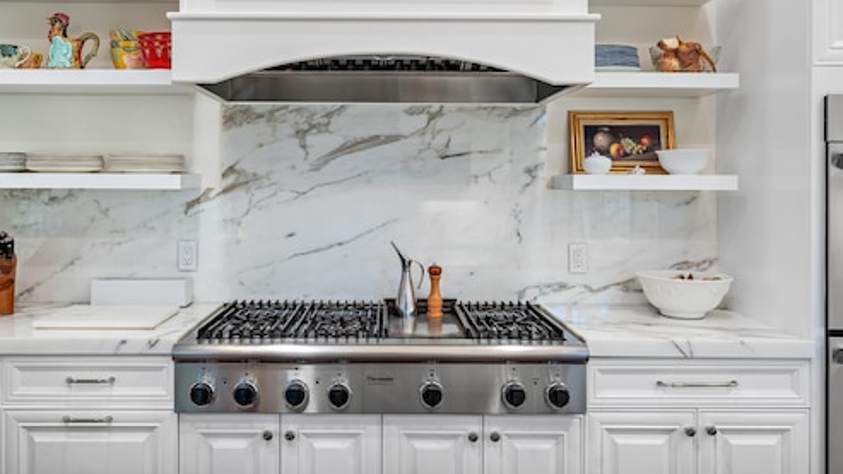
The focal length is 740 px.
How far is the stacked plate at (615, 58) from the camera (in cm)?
252.9
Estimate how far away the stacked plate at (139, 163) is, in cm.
257.4
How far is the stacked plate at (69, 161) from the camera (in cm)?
255.1
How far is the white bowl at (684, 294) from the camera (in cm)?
245.3
